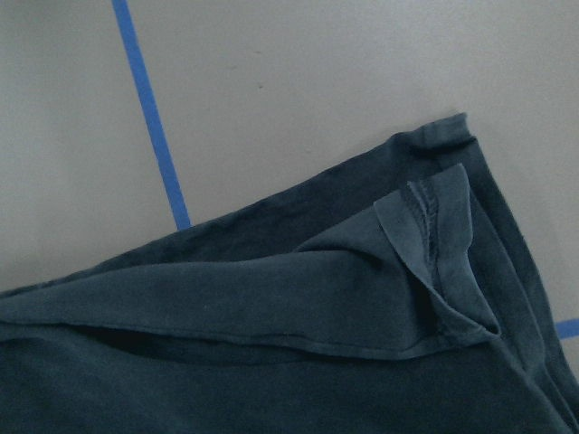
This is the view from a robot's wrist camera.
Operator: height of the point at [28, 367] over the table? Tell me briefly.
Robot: It's 2.8 cm up.
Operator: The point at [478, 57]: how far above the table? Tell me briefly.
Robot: It's 0.0 cm up.
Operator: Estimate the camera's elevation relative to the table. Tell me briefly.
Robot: It's 23.1 cm up.
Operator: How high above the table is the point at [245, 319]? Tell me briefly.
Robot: It's 2.5 cm up.
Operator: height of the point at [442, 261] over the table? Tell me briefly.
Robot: Its height is 1.5 cm.
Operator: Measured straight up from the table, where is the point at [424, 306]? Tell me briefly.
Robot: It's 1.5 cm up.
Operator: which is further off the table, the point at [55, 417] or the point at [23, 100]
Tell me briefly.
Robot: The point at [55, 417] is higher.
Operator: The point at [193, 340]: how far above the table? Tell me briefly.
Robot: It's 2.2 cm up.
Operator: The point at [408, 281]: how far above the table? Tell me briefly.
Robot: Its height is 1.8 cm.
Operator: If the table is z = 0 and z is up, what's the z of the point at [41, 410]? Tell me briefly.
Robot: It's 2.3 cm up.
